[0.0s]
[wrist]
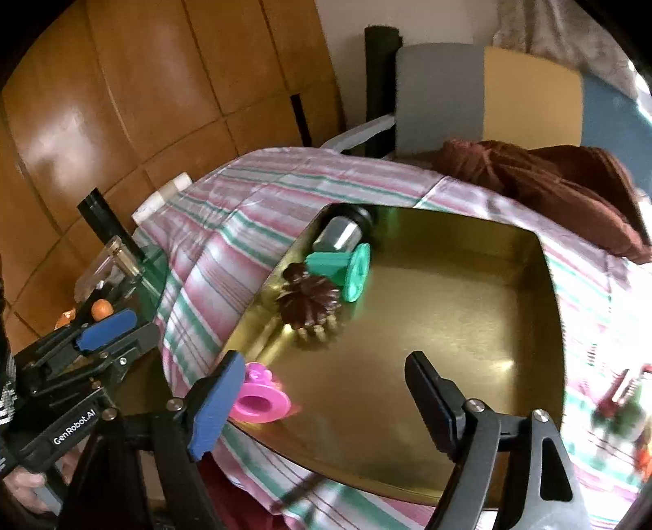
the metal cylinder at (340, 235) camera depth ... 11.2 inches
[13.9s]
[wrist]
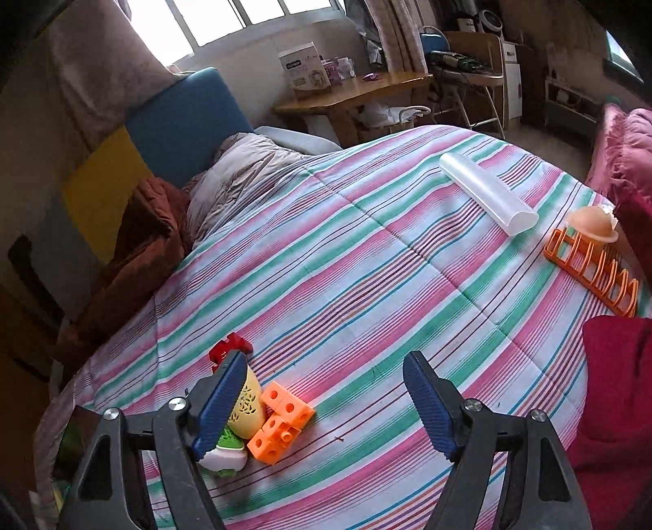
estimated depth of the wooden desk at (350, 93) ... 25.5 inches
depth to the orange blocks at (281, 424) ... 6.4 inches
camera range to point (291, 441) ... 6.5 inches
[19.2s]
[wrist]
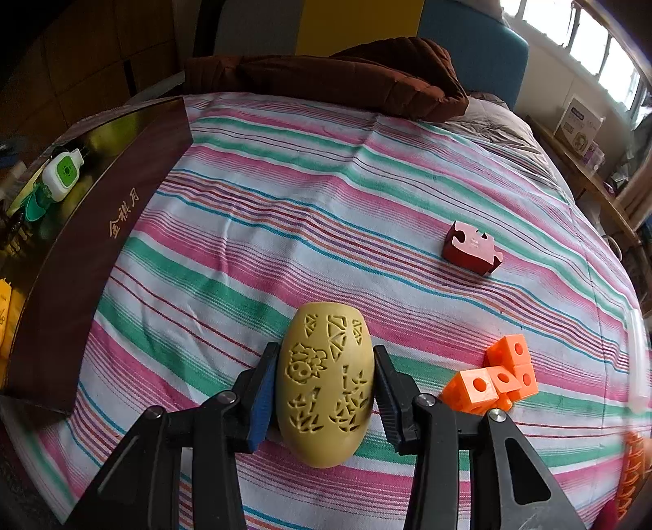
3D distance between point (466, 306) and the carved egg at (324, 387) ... 4.3 inches
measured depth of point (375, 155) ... 8.4 inches
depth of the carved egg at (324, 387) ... 3.6 inches
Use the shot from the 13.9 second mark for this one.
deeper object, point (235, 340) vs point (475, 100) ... Point (475, 100)
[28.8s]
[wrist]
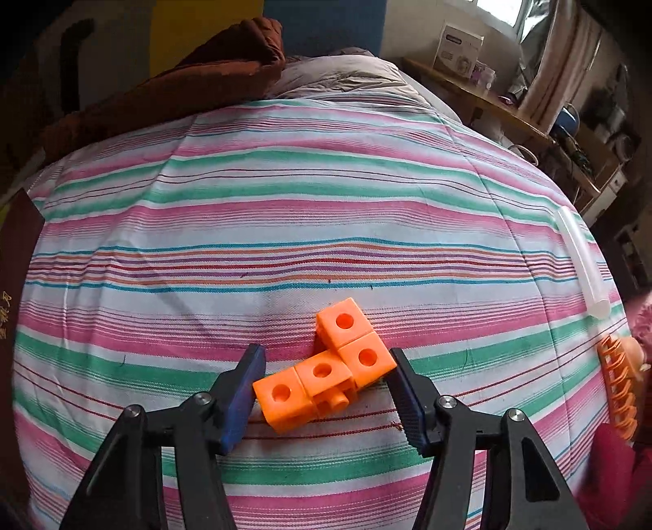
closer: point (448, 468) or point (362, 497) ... Point (448, 468)
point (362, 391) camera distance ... 4.4 inches
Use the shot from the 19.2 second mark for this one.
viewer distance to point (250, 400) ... 3.0 inches
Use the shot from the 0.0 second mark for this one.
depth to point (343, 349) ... 9.4 inches
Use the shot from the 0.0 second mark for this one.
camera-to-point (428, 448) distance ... 6.2 inches
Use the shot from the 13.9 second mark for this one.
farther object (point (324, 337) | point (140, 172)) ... Point (140, 172)
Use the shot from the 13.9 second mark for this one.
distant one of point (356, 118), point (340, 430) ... Point (356, 118)
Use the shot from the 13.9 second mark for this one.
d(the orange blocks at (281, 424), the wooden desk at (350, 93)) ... 35.0 inches
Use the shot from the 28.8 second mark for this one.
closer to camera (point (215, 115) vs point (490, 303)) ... Point (490, 303)
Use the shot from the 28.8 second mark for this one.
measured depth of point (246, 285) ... 5.3 inches
